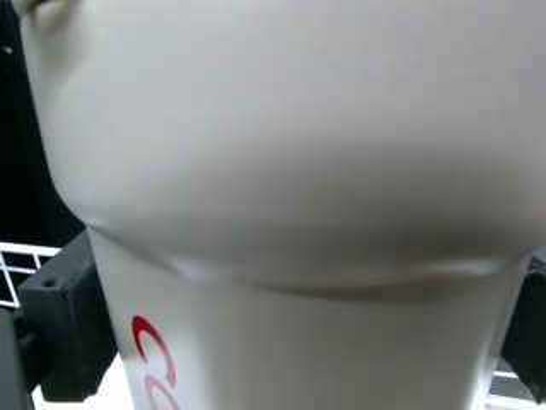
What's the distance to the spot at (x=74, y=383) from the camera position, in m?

About 0.072 m.

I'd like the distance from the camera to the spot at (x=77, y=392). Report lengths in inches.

About 2.9 in.

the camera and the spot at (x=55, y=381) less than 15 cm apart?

Yes.

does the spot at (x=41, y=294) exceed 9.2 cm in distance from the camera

No.

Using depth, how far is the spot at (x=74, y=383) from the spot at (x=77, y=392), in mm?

About 2 mm.

